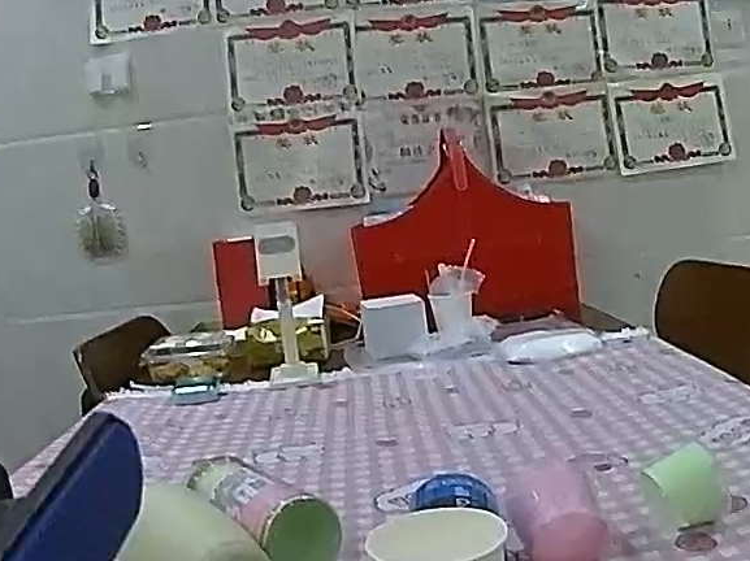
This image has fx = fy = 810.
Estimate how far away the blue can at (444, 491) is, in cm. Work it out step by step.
True size ≈ 5.3 cm
Opposite edges: (414, 491), (493, 492)
Size in the image = √((493 − 414)² + (492 − 491)²) = 79 px
Depth = focal length × true size / size in the image = 810 × 5.3 / 79 = 54.3 cm
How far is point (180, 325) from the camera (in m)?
1.64
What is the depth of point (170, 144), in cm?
164.1
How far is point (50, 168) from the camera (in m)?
1.61
